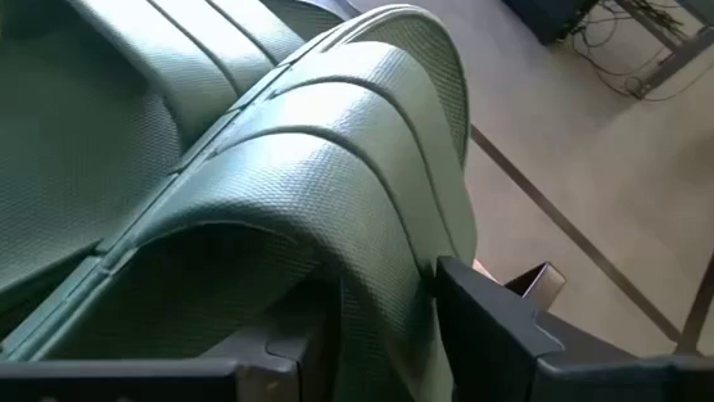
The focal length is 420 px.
Query: How far does pixel (502, 351) sit from the sage green slide at (320, 163)?
Result: approx. 5 centimetres
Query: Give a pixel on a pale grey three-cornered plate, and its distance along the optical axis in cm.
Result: no pale grey three-cornered plate in view
